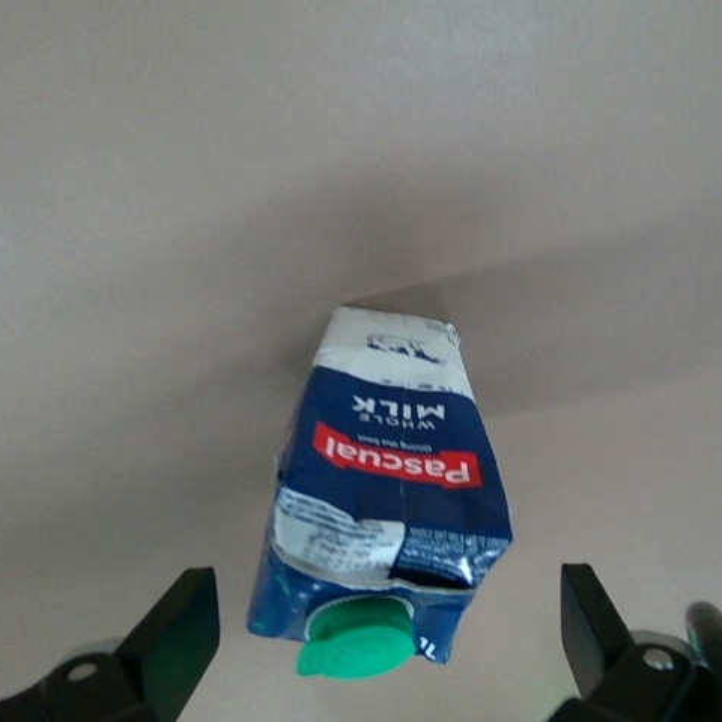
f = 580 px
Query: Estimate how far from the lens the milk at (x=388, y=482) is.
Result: 183 millimetres
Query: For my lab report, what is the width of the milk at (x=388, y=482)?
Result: 70 millimetres
